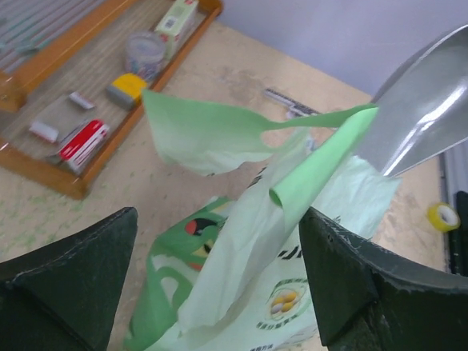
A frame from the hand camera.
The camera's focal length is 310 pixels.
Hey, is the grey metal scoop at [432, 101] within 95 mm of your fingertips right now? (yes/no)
No.
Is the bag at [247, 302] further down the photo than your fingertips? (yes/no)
Yes.
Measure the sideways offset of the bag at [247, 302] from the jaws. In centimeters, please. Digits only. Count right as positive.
+1.6
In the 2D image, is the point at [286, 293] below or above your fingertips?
Below.
